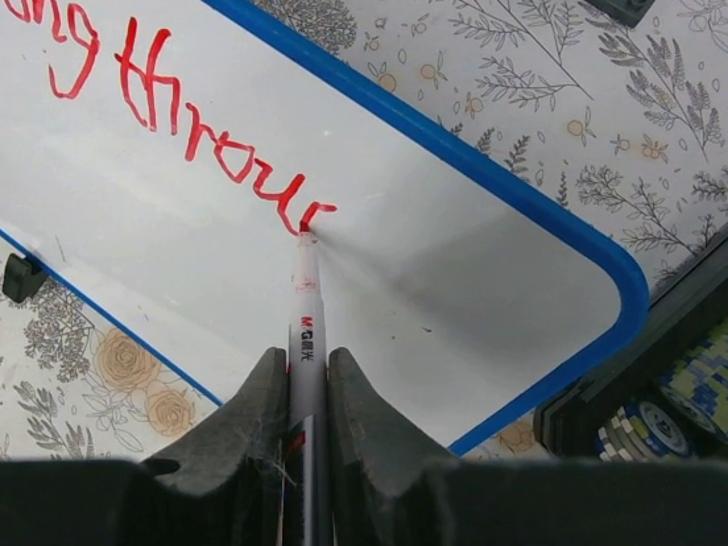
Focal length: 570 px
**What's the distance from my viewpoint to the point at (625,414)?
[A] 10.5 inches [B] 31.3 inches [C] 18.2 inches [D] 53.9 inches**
A

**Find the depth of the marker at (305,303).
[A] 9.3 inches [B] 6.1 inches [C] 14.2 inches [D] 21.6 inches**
B

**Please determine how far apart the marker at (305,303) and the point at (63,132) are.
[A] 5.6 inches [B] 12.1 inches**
A

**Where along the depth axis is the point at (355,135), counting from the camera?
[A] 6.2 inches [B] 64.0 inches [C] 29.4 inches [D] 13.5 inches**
A

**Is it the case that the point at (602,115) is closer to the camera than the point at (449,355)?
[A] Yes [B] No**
B

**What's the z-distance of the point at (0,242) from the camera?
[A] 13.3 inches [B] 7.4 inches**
A

